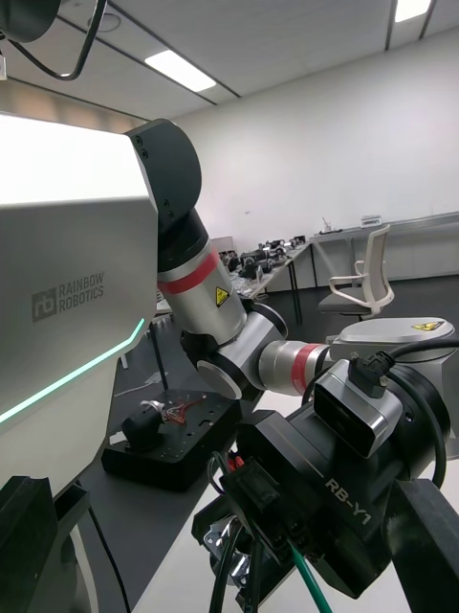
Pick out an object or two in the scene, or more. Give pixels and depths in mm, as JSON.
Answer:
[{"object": "plug", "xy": [250, 495], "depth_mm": 221}]

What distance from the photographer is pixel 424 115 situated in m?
3.988

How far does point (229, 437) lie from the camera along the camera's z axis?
209.5cm

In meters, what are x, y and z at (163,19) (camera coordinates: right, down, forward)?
(-0.454, -2.172, 2.804)

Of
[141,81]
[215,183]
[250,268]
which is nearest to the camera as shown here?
[250,268]

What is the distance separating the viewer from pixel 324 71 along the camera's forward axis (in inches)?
167.71

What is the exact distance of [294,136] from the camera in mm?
4567

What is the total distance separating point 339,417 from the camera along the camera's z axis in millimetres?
203

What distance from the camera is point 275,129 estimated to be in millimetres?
4636

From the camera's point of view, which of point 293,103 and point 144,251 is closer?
point 144,251

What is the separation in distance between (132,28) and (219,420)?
2.940m

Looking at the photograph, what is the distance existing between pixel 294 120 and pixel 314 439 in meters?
4.945

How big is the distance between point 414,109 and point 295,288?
7.584 ft

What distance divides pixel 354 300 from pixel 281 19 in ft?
7.928

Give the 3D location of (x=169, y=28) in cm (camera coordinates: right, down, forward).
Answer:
(-42.9, -220.2, 293.2)

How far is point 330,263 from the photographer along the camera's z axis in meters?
4.731

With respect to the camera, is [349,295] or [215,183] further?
[215,183]

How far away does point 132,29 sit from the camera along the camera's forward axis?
2.858m
